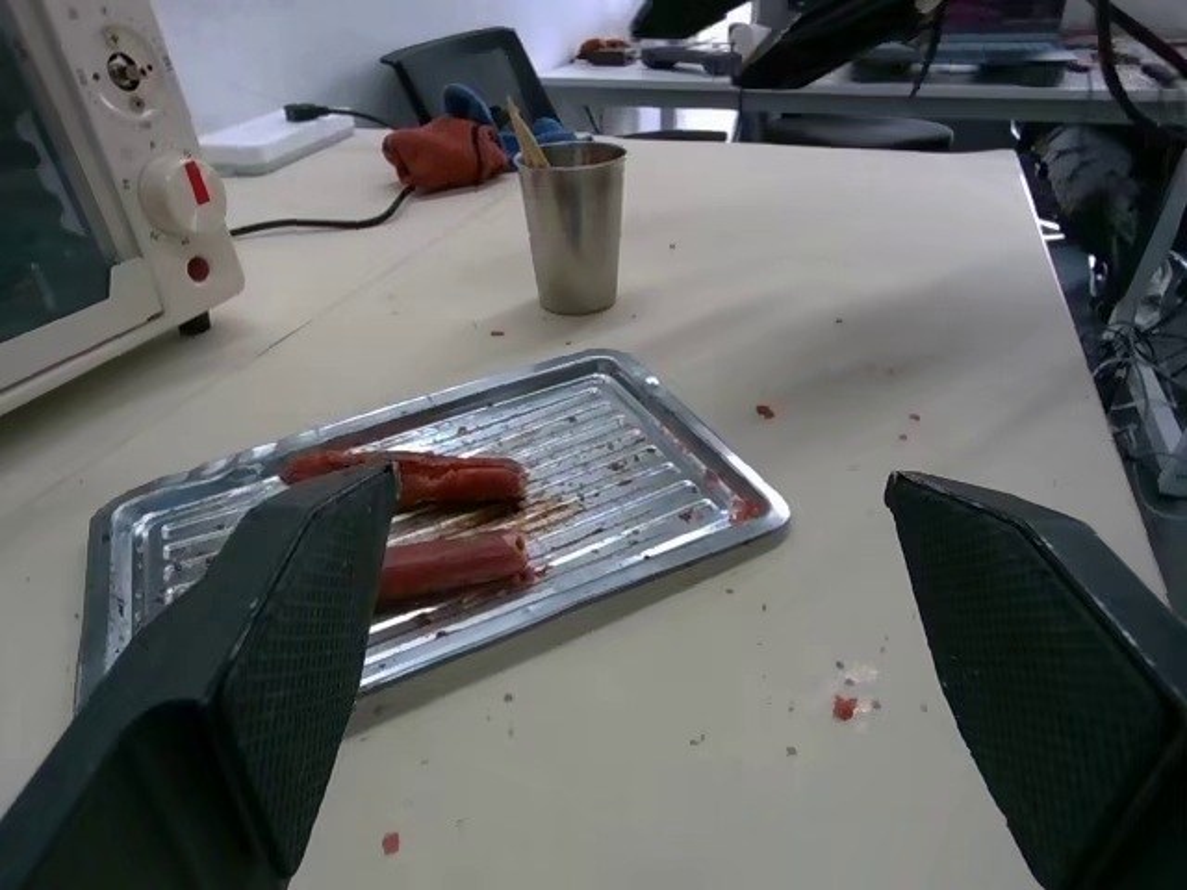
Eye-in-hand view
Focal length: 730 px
Set the gripper width for the metal cup: how wide is it?
[a] 16 millimeters
[b] 52 millimeters
[c] 29 millimeters
[b]
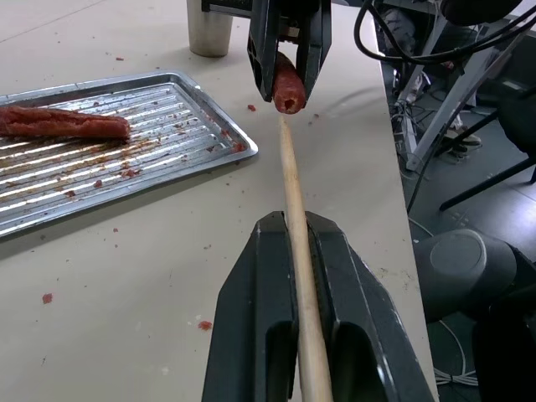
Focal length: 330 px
Set the gripper width for the glossy reddish-brown sausage at (x=289, y=90): how wide is it, in mm?
14 millimeters
